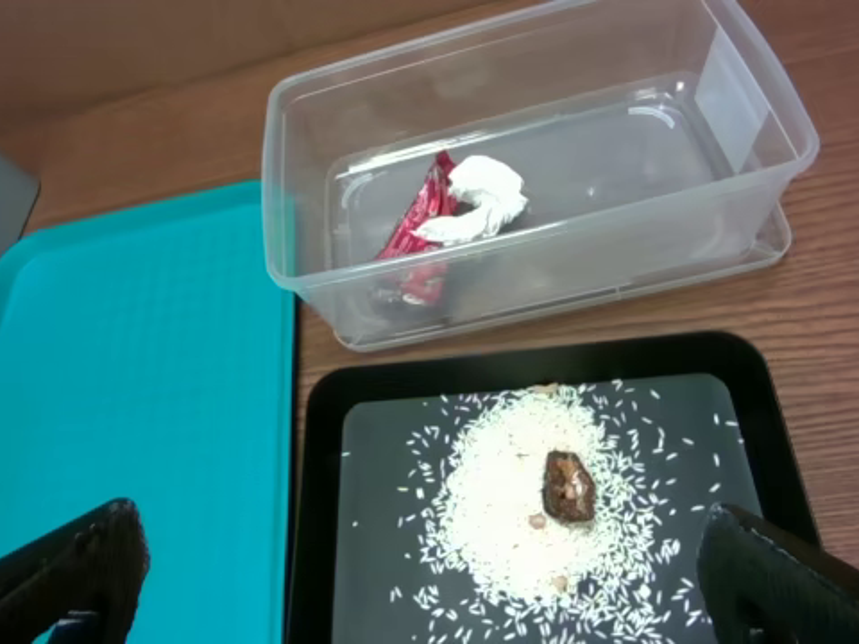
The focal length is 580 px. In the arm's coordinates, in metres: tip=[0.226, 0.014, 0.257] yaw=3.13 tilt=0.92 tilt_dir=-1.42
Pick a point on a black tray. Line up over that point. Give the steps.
Black tray: at (716, 355)
Going straight down, the gripper lands at: (517, 595)
Offset right in the picture ≈ 0.129 m
Offset up in the picture ≈ 0.129 m
Picture right, in the arm's axes = (cos(yaw), sin(yaw)) = (cos(3.13), sin(3.13)) = (-1.000, 0.012)
Picture up, in the arm's axes = (-sin(yaw), cos(yaw)) = (-0.012, -1.000)
Move = offset right · picture right + offset up · picture up = 0.129 · (-1.000, 0.012) + 0.129 · (-0.012, -1.000) = (-0.131, -0.127) m
Goal = tip + move = (0.226, 0.014) + (-0.131, -0.127) = (0.095, -0.113) m
Length of the move = √((-0.131)² + (-0.127)²) = 0.182 m
Already lined up (within 0.02 m)? 0.182 ≥ 0.02, so no
